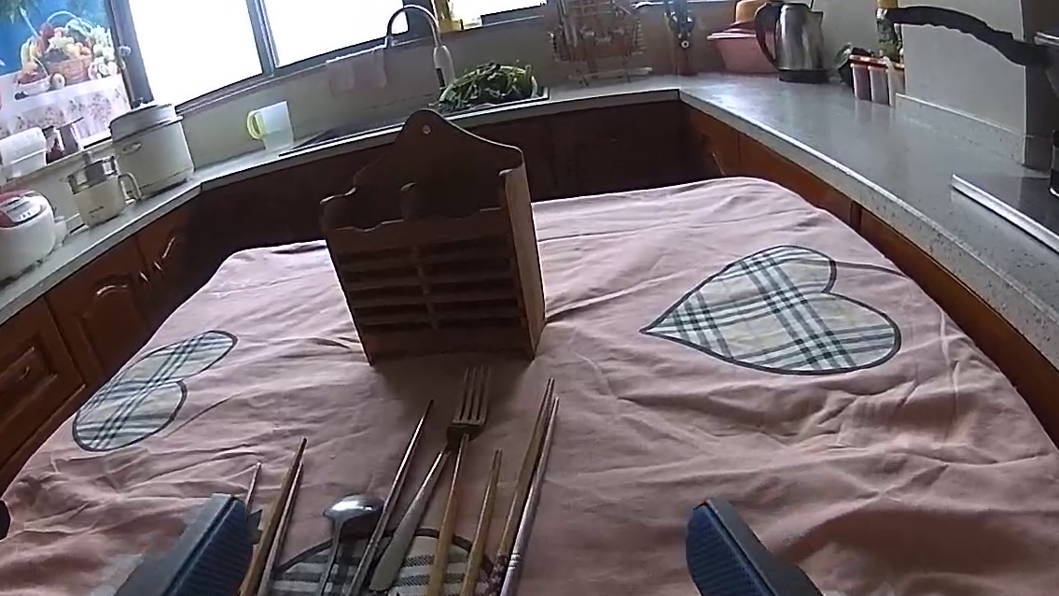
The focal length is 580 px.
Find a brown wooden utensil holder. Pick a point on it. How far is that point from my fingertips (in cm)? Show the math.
Where the fingertips would meet: at (471, 498), depth ≈ 12.9 cm
Brown wooden utensil holder: at (431, 241), depth ≈ 39.9 cm
Ahead = object depth − fingertip depth = 39.9 − 12.9 = 27.0 cm
Right of the fingertips ≈ -2.6 cm
Down from the fingertips ≈ -10.5 cm
Straight-line distance = √(ahead² + right² + down²) = √(27.0² + (-2.6)² + (-10.5)²) = 29.1 cm
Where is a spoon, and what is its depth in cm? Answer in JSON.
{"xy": [348, 510], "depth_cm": 30.5}
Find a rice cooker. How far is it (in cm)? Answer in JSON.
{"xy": [151, 148], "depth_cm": 159.6}
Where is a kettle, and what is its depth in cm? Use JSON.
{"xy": [799, 59], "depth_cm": 120.1}
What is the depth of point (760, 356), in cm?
35.3
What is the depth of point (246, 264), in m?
0.784
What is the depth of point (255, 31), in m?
2.016
